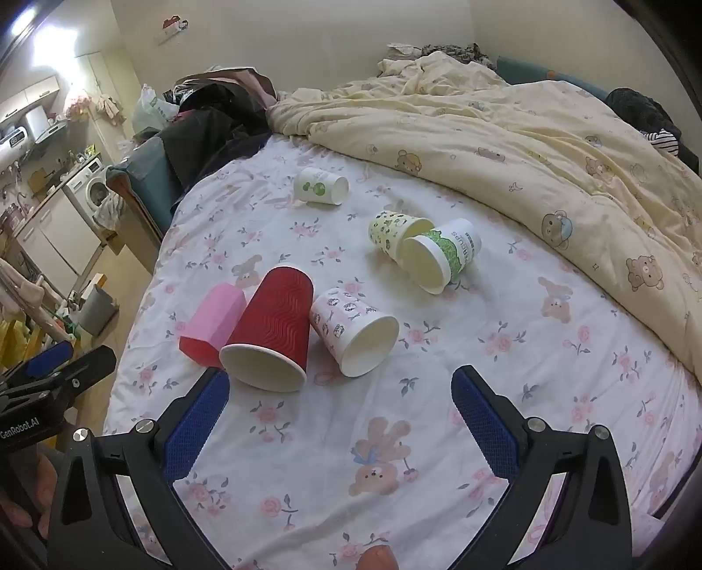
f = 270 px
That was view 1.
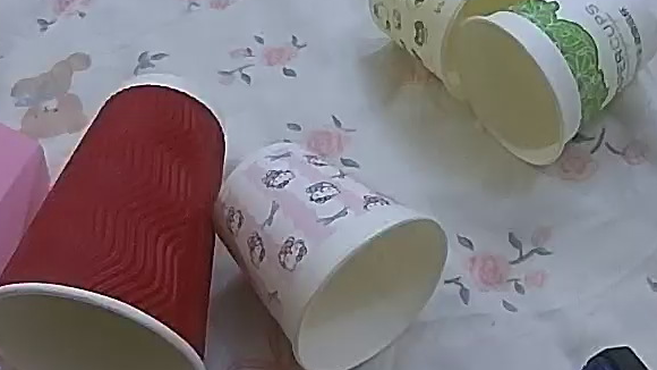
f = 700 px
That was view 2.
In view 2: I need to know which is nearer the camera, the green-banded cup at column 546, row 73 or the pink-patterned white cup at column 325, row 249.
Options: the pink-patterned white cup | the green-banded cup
the pink-patterned white cup
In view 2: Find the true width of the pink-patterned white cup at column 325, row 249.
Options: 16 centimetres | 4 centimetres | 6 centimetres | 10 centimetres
6 centimetres
